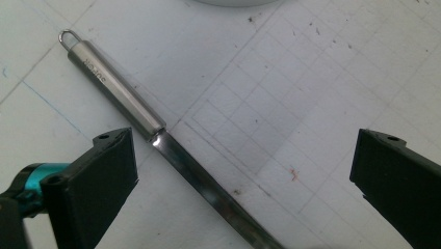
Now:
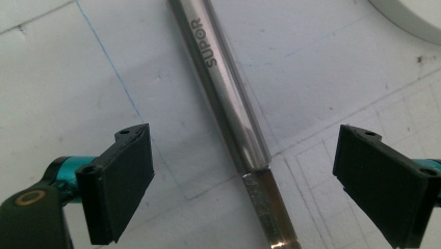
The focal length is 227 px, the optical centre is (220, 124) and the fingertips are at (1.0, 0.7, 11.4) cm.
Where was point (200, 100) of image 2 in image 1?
[114, 107]
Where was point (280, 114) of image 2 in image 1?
[169, 95]
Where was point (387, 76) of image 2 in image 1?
[233, 39]
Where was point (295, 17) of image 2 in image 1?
[154, 31]
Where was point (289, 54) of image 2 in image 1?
[159, 55]
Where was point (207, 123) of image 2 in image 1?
[124, 120]
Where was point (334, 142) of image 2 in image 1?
[215, 97]
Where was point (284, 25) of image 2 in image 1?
[148, 39]
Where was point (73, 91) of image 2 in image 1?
[36, 133]
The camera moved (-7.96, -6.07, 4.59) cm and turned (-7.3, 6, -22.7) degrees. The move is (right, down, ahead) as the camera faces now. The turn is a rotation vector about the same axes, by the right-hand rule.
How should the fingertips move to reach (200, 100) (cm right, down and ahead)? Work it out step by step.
Match in image 1: (114, 107)
Lens distortion: small
Corrected for the turn = (114, 107) rotated by (7.3, -6, 22.7) degrees = (103, 28)
Shift in x = 103 − 200 = -97 px
Pixels from centre = 103 − 220 = -117 px
Depth = (focal length × move right − pixels from centre × move ahead) ÷ shift = (227 × (-7.96) − (-117) × 4.59) ÷ (-97) = (-1806.92 − (-537.03)) ÷ (-97) = -1269.89 ÷ (-97) = 13.1 cm
Right of the camera = (x − centre x) × depth ÷ focal length = (200 − 220) × 13.1 ÷ 227 = -1.2 cm
Down from the camera = (y − centre y) × depth ÷ focal length = (100 − 124) × 13.1 ÷ 227 = -1.4 cm
Offset = (right, down, depth) − fingertips = (-1.2, -1.4, 13.1) − (1.0, 0.7, 11.4) = (-2.2, -2.1, 1.7) cm
If I closed now, would that point be between the fingertips? no
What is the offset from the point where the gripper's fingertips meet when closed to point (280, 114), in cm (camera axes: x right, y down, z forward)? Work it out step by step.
Match in image 1: (169, 95)
Lens distortion: small
Corrected for the turn = (169, 95) rotated by (7.3, -6, 22.7) degrees = (164, 41)
Shift in x = 164 − 280 = -116 px
Pixels from centre = 164 − 220 = -56 px
Depth = (focal length × move right − pixels from centre × move ahead) ÷ shift = (227 × (-7.96) − (-56) × 4.59) ÷ (-116) = (-1806.92 − (-257.04)) ÷ (-116) = -1549.88 ÷ (-116) = 13.4 cm
Right of the camera = (x − centre x) × depth ÷ focal length = (280 − 220) × 13.4 ÷ 227 = 3.5 cm
Down from the camera = (y − centre y) × depth ÷ focal length = (114 − 124) × 13.4 ÷ 227 = -0.6 cm
Offset = (right, down, depth) − fingertips = (3.5, -0.6, 13.4) − (1.0, 0.7, 11.4) = (2.5, -1.3, 2.0) cm
If I closed now, would that point be between the fingertips? no
